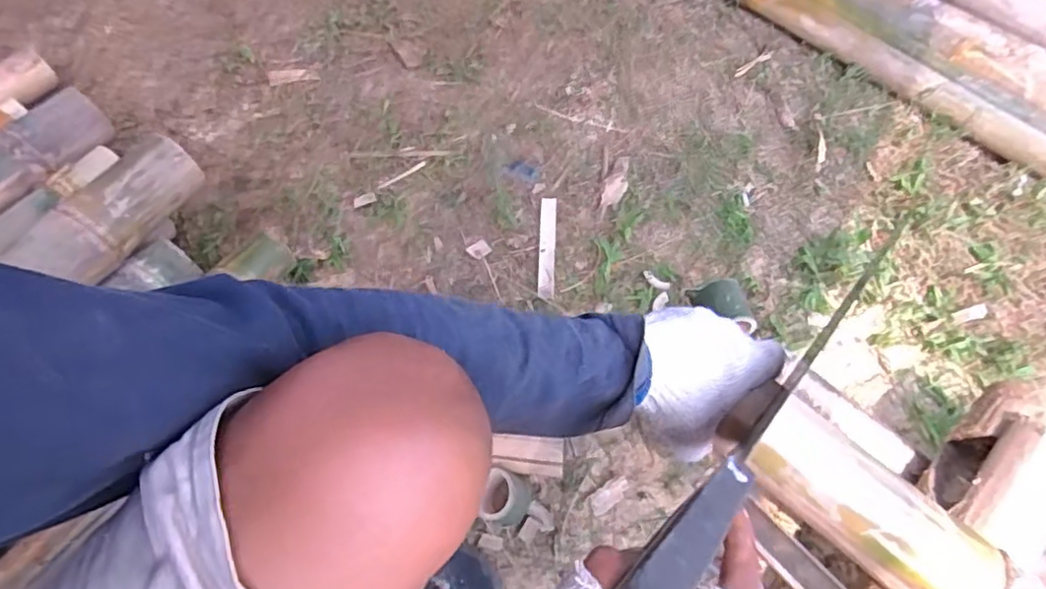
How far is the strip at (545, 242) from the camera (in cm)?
89.1
